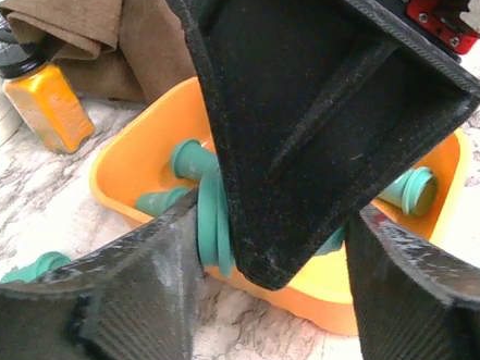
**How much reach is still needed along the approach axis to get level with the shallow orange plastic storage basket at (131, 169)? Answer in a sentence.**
Measured along the approach axis, the fingertips are short of the shallow orange plastic storage basket by 12.0 cm.

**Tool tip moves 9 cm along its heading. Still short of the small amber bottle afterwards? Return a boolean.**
True

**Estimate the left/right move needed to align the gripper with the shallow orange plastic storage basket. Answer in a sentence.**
Centering the tool tip on the shallow orange plastic storage basket calls for a sideways translation of 11.1 cm left.

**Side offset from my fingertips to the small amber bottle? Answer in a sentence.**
In the left-right direction, the small amber bottle is displaced from the claw by 21.4 cm left.

